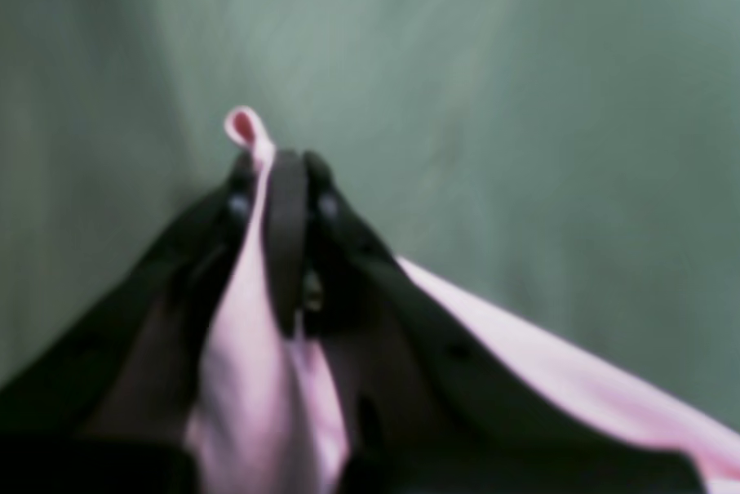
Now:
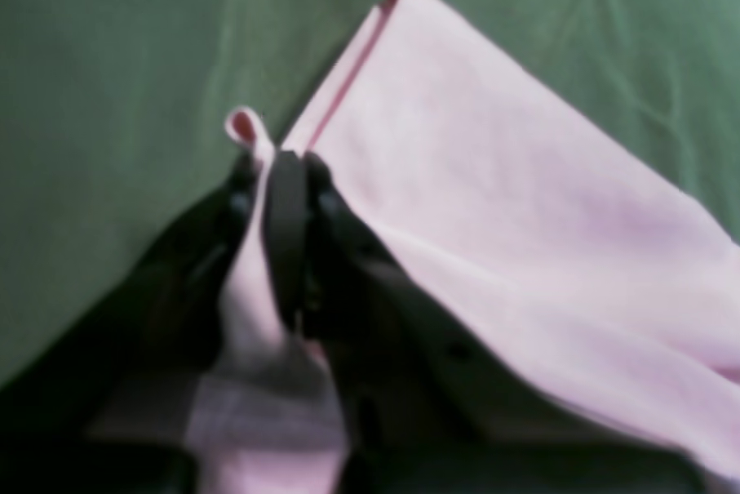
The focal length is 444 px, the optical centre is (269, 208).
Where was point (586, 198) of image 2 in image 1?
hidden
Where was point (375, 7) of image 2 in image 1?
hidden
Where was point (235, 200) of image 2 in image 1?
on the gripper
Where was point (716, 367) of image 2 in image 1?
out of view
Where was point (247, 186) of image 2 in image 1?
on the gripper
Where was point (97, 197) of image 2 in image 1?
out of view
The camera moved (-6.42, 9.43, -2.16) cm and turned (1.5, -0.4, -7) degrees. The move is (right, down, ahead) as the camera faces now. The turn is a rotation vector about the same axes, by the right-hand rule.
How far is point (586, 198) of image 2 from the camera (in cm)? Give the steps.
Same point in image 1: hidden, so can't triangulate
Depth by eye: about 15.2 cm
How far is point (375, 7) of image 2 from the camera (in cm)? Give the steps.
Same point in image 1: hidden, so can't triangulate
Depth by eye: about 15.8 cm
